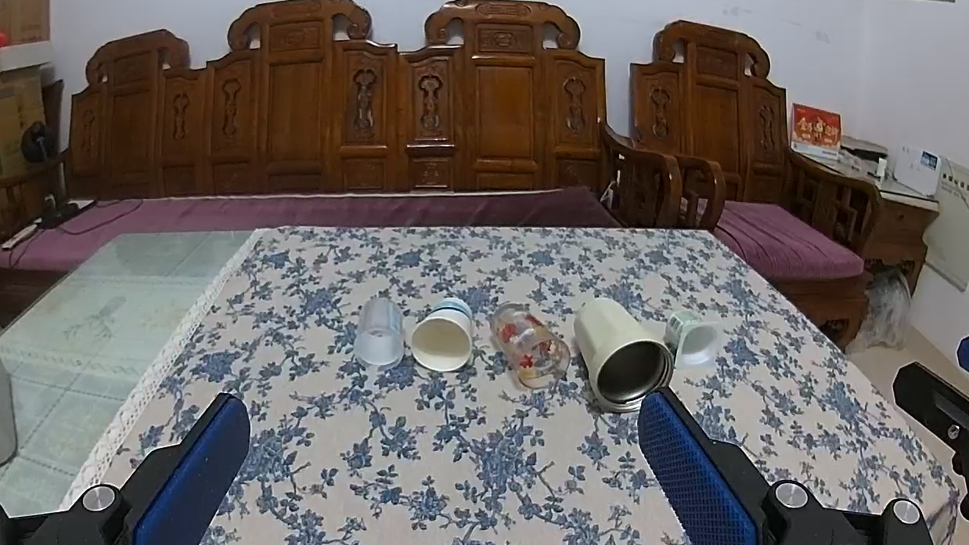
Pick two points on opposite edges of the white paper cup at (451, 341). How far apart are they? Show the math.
Physical size ≈ 7.0 cm
Opposite edges: (425, 317), (470, 358)
Size in pixels = √((470 - 425)² + (358 - 317)²) = 61 px
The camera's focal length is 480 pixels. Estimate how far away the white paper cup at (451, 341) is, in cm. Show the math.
Distance from the camera = focal length · physical size / size in pixels = 480 · 7.0 / 61 = 55.1 cm
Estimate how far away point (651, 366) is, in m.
0.50
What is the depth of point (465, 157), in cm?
156.1
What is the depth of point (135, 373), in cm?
51.7
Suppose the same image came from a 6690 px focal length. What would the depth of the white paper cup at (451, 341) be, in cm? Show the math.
Distance from the camera = focal length · physical size / size in pixels = 6690 · 7.0 / 61 = 767.7 cm
